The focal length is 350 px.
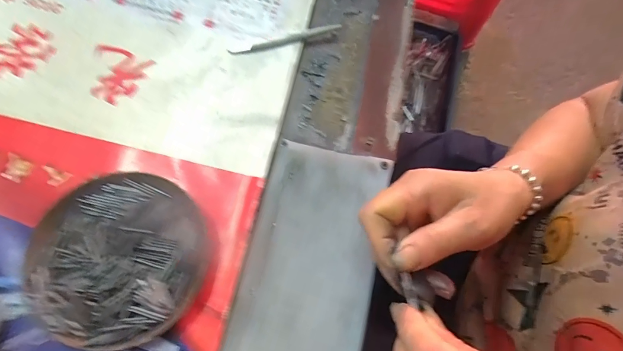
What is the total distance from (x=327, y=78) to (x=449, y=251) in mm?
181

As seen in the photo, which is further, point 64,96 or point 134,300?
point 64,96

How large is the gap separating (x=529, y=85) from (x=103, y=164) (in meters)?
1.253

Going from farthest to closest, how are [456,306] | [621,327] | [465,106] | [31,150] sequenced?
1. [465,106]
2. [456,306]
3. [31,150]
4. [621,327]

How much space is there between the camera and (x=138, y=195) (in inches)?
10.10

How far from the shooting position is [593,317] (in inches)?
9.28

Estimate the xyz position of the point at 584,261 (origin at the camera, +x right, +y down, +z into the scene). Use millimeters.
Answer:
(191, 60, 244)

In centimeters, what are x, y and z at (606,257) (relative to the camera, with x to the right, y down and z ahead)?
(19.7, 5.5, 23.2)

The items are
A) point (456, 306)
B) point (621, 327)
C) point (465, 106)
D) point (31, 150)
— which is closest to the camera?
point (621, 327)

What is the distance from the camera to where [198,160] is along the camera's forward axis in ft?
0.913

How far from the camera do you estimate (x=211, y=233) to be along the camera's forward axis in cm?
25.5

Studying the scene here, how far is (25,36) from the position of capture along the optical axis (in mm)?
296

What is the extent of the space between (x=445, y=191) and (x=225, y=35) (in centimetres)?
23.2

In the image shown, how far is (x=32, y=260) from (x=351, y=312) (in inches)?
8.67

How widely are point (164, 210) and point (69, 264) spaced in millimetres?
69

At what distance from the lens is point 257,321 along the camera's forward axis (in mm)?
243

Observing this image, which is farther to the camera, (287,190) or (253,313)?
(287,190)

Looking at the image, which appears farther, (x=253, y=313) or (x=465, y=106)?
(x=465, y=106)

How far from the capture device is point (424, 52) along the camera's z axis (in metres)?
1.073

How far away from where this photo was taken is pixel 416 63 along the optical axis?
107.8 centimetres

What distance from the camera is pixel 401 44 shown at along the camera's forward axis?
0.328 meters

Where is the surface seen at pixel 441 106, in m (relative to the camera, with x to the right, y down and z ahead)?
(0.400, -0.212, 1.070)

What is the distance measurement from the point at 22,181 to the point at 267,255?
0.632 ft
